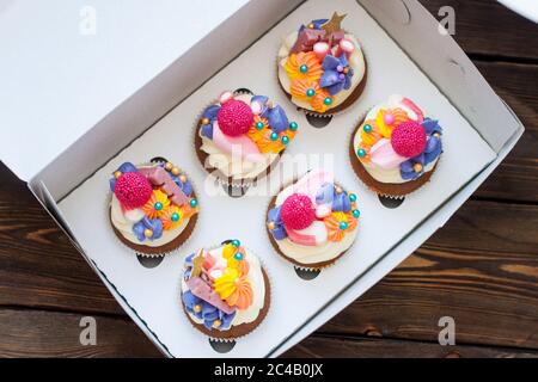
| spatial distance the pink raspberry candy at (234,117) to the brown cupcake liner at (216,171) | 54 mm |
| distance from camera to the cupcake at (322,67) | 823 mm |
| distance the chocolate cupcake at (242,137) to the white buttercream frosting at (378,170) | 100 mm |
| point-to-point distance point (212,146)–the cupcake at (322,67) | 97 mm |
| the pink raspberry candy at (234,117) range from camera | 799 mm |
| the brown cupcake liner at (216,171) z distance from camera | 836 mm |
